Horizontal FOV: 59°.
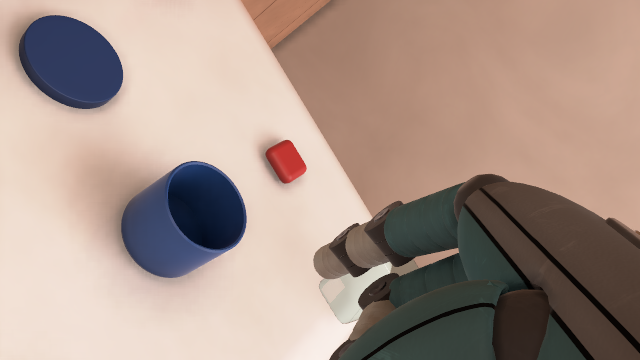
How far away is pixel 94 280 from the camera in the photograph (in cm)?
35.7

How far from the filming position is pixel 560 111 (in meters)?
1.65

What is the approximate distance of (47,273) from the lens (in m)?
0.34

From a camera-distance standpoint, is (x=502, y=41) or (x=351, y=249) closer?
(x=351, y=249)

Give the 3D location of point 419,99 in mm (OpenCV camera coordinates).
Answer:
(327, -265, 1850)

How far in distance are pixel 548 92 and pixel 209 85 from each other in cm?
138.5

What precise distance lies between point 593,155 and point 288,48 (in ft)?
3.50

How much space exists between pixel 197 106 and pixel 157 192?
0.476 ft

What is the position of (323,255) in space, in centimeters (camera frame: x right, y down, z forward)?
(0.1, 2.4, 17.9)

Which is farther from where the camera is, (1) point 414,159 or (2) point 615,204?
(1) point 414,159

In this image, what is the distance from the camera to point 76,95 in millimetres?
392

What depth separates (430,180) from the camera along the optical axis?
6.332ft

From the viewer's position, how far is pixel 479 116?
5.815 feet

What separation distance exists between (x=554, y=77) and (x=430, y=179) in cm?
51.7

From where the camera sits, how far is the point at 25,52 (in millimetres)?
377

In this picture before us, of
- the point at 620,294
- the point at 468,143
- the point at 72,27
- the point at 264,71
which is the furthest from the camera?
the point at 468,143

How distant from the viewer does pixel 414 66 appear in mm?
1820

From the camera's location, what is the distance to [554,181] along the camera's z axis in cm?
172.8

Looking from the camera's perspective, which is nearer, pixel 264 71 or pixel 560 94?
pixel 264 71

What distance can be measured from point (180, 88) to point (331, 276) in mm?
344

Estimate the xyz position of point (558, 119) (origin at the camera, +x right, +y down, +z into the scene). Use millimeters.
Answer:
(704, -179, 1661)

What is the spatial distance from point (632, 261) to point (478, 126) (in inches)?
70.13

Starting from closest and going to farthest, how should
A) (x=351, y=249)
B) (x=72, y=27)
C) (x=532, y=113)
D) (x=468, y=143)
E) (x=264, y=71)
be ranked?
(x=351, y=249), (x=72, y=27), (x=264, y=71), (x=532, y=113), (x=468, y=143)
